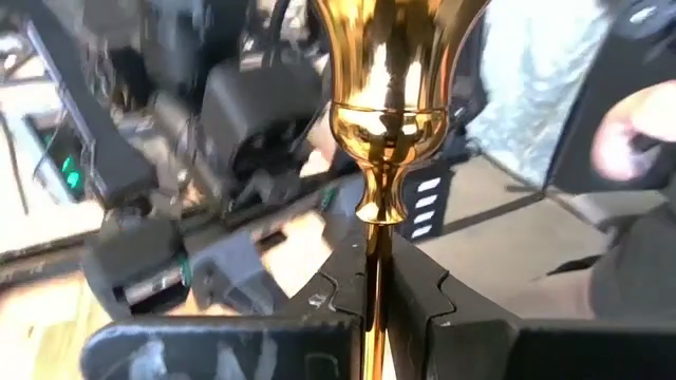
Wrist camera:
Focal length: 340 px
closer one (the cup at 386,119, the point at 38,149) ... the cup at 386,119
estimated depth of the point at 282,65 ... 7 inches
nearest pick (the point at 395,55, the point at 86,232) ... the point at 395,55
